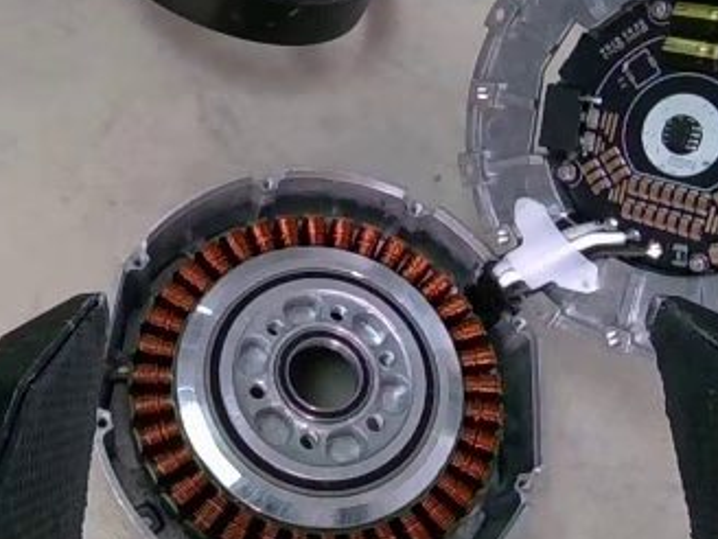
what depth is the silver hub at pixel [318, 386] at approx. 17.6 centimeters
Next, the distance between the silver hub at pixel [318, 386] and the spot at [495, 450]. approx. 3.7 centimeters
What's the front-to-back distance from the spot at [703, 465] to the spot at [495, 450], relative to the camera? approx. 8.0 centimeters
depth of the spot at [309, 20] approx. 22.4 centimeters
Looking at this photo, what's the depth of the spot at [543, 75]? approx. 17.7 centimeters
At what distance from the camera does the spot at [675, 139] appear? approx. 16.3 centimeters
